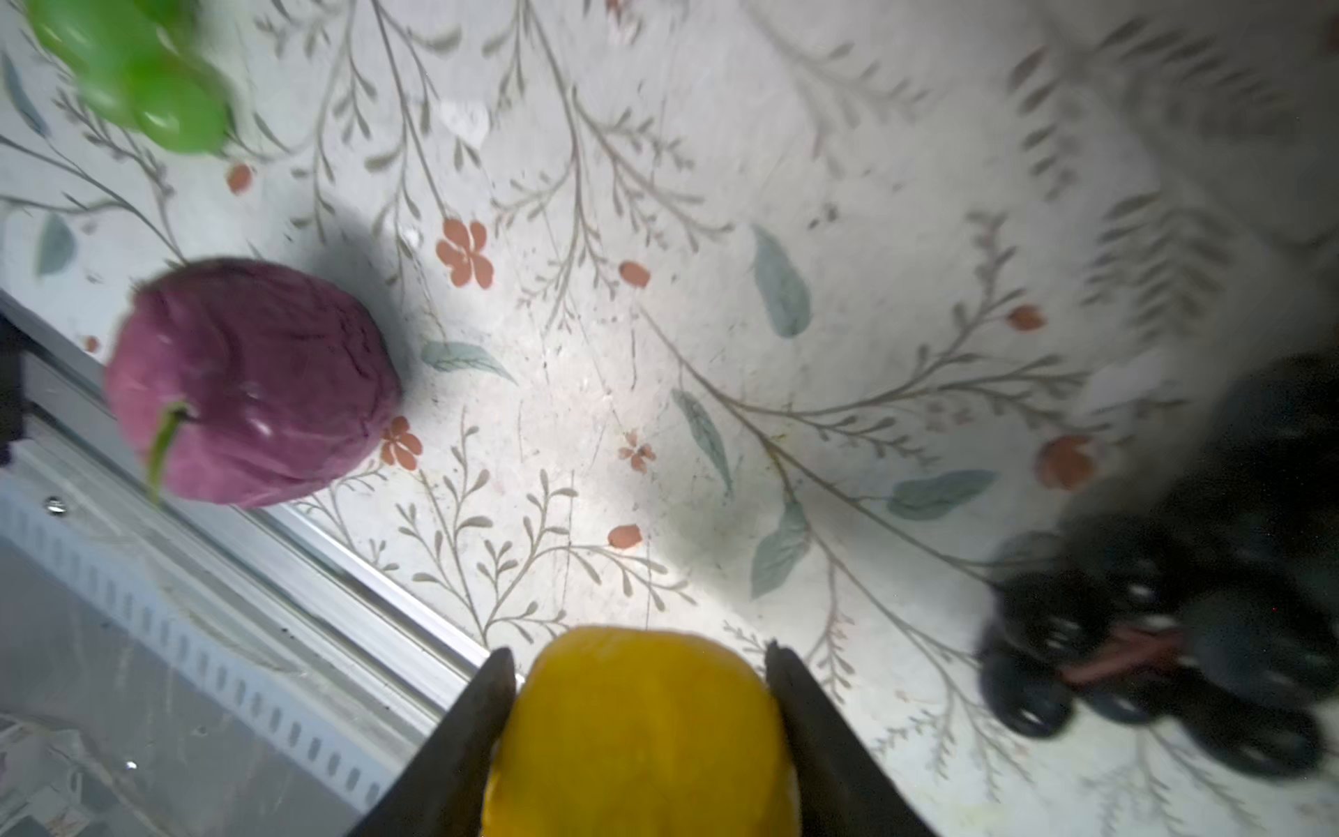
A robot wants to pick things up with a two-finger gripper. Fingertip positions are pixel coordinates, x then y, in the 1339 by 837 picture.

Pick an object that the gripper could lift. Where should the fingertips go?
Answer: [[243, 202], [384, 509]]

